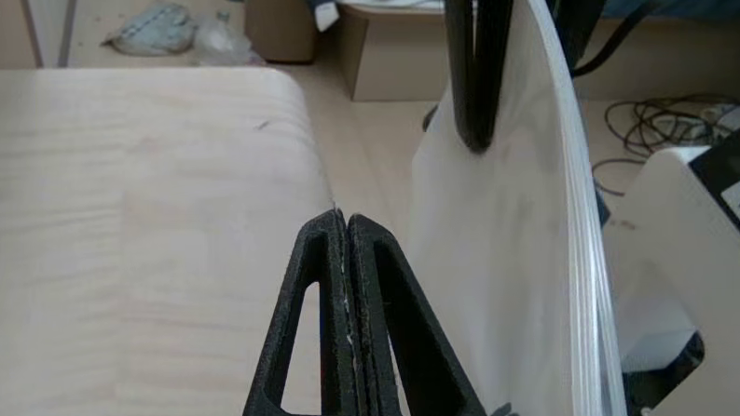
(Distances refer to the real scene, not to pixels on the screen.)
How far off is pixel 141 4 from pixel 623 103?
1.46 m

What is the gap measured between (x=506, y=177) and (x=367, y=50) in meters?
1.41

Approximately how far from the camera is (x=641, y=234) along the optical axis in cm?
34.2

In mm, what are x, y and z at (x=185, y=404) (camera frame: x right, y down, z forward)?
(-81, 86, 254)

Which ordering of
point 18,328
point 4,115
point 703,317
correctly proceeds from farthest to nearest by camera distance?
point 4,115 > point 703,317 > point 18,328

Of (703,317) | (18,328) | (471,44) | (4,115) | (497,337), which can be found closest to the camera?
(497,337)

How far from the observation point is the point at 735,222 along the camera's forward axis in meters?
0.29

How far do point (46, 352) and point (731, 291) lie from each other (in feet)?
1.01

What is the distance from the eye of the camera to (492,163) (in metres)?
0.18

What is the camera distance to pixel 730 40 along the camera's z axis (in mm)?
1768

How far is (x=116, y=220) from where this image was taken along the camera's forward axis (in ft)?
1.05

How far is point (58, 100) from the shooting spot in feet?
1.25

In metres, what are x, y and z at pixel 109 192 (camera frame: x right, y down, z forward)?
(-0.149, -0.010, 0.335)

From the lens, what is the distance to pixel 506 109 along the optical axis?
0.18 meters

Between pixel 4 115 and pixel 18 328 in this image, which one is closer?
pixel 18 328

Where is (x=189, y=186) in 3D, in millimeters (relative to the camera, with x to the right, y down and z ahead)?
(-106, -13, 349)

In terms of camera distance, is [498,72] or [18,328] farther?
[18,328]

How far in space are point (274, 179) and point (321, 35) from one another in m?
1.45

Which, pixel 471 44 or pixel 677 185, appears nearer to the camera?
pixel 471 44

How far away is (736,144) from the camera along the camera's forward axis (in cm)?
30.6

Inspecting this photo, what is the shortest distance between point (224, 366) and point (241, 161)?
14.4cm

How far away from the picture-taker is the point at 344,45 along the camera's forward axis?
1.67 m

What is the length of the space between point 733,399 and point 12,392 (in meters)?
0.32
